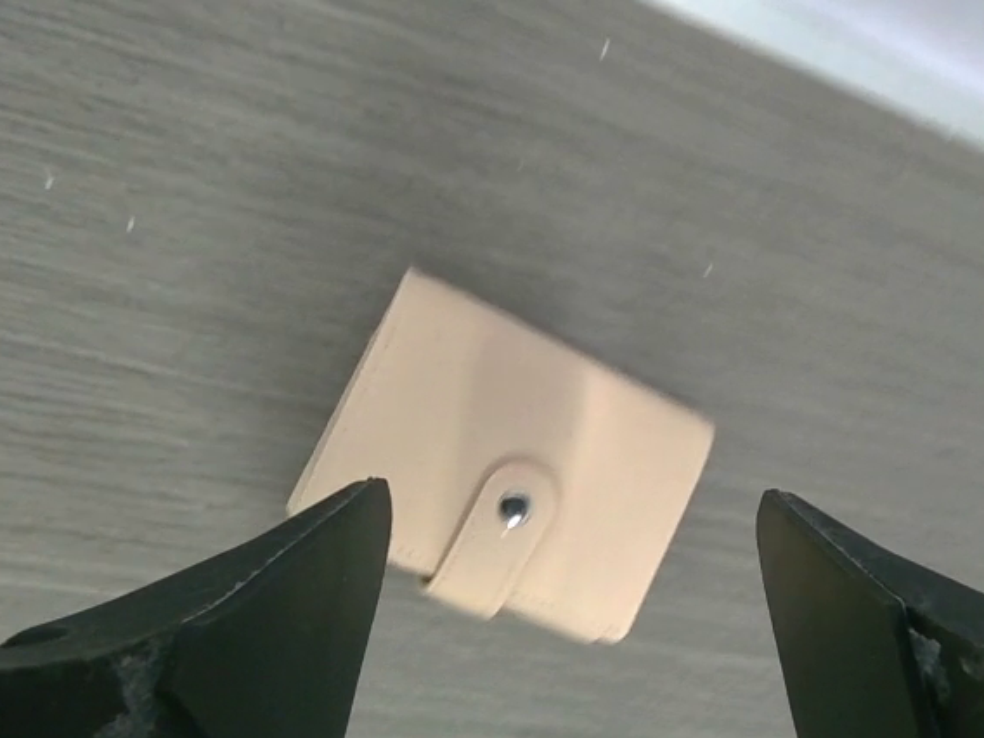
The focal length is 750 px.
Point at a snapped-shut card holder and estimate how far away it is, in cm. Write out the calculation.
Position in the image: (537, 459)
Edge pixels: (345, 391), (663, 555)
Size in pixels = √((663 − 345)² + (555 − 391)²) = 358 px
Real size ≈ 10.5 cm
Depth = focal length × real size / size in pixels = 750 × 10.5 / 358 = 22.0 cm
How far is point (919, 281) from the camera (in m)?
0.27
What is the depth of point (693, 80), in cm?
24.4
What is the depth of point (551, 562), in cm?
21.8
